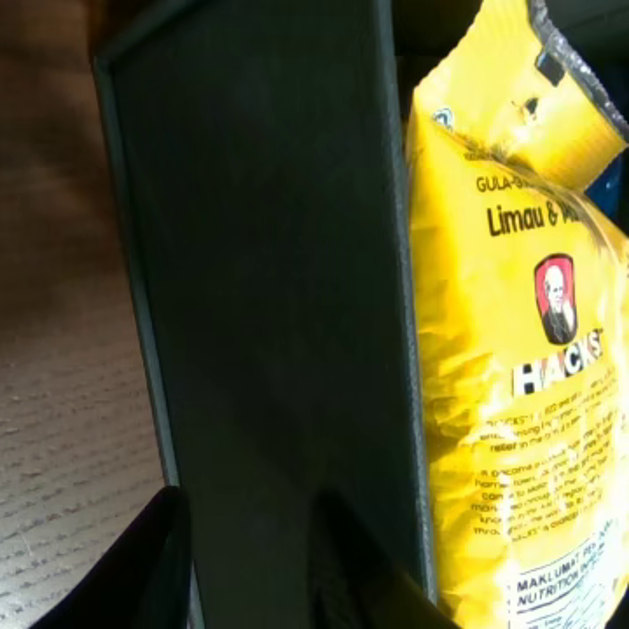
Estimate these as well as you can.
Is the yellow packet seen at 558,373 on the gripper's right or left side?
Should be right.

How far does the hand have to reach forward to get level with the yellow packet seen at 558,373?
The yellow packet seen at 558,373: 0.023 metres.

